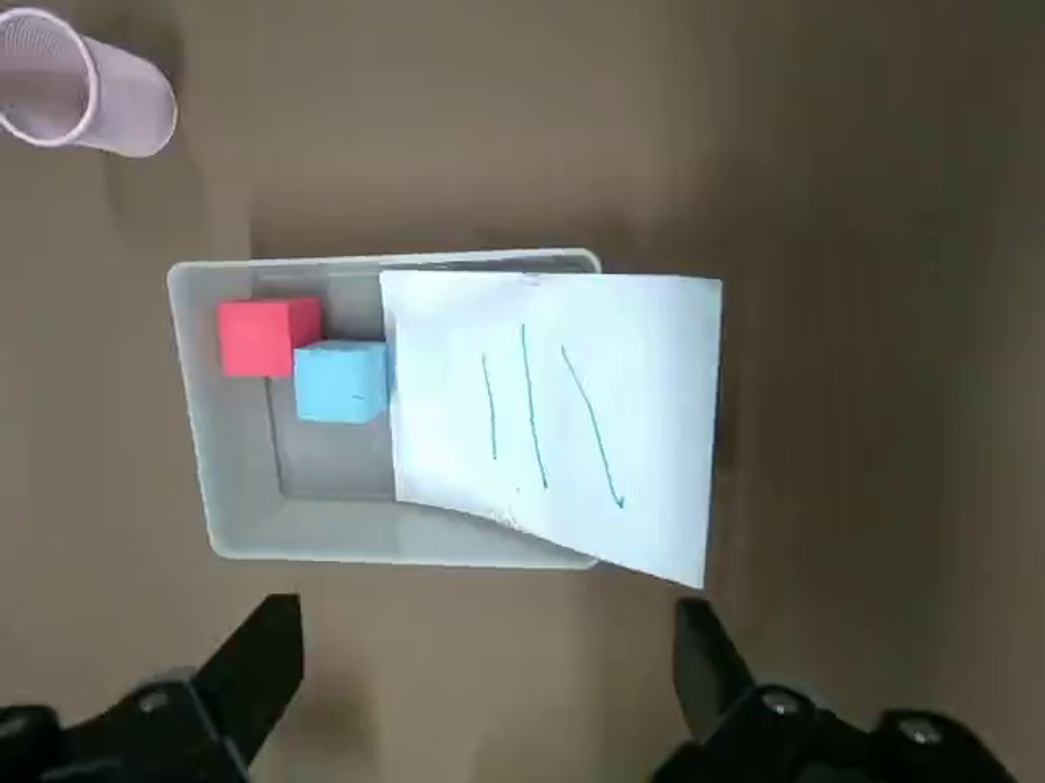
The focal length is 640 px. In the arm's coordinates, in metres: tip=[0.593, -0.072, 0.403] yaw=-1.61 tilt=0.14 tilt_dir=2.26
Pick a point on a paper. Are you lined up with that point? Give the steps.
Paper: at (552, 406)
Spot straight below the gripper: (566, 375)
Gap right in the image ≈ -0.011 m
Gap up in the image ≈ -0.026 m
Image right, in the arm's axes = (cos(yaw), sin(yaw)) = (cos(-1.61), sin(-1.61)) = (-0.039, -0.999)
Image up, in the arm's axes = (-sin(yaw), cos(yaw)) = (0.999, -0.039)
Move = gap right · image right + gap up · image up = -0.011 · (-0.039, -0.999) + (-0.026) · (0.999, -0.039) = (-0.026, 0.012) m
Goal = tip + move = (0.593, -0.072) + (-0.026, 0.012) = (0.567, -0.060) m
Length of the move = √((-0.026)² + 0.012²) = 0.029 m
Lined up (within 0.02 m)? 0.029 ≥ 0.02, so no
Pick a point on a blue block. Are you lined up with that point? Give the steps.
Blue block: at (338, 374)
Spot straight below the gripper: (566, 375)
Gap right in the image ≈ -0.187 m
Gap up in the image ≈ -0.006 m
Image right, in the arm's axes = (cos(yaw), sin(yaw)) = (cos(-1.61), sin(-1.61)) = (-0.039, -0.999)
Image up, in the arm's axes = (-sin(yaw), cos(yaw)) = (0.999, -0.039)
Move = gap right · image right + gap up · image up = -0.187 · (-0.039, -0.999) + (-0.006) · (0.999, -0.039) = (0.001, 0.187) m
Goal = tip + move = (0.593, -0.072) + (0.001, 0.187) = (0.594, 0.115) m
Length of the move = √(0.001² + 0.187²) = 0.187 m
Lined up (within 0.02 m)? 0.187 ≥ 0.02, so no
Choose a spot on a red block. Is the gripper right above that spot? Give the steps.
Red block: at (258, 330)
Spot straight below the gripper: (566, 375)
Gap right in the image ≈ -0.251 m
Gap up in the image ≈ 0.030 m
Image right, in the arm's axes = (cos(yaw), sin(yaw)) = (cos(-1.61), sin(-1.61)) = (-0.039, -0.999)
Image up, in the arm's axes = (-sin(yaw), cos(yaw)) = (0.999, -0.039)
Move = gap right · image right + gap up · image up = -0.251 · (-0.039, -0.999) + 0.030 · (0.999, -0.039) = (0.040, 0.250) m
Goal = tip + move = (0.593, -0.072) + (0.040, 0.250) = (0.633, 0.178) m
Length of the move = √(0.040² + 0.250²) = 0.253 m
Lined up (within 0.02 m)? 0.253 ≥ 0.02, so no
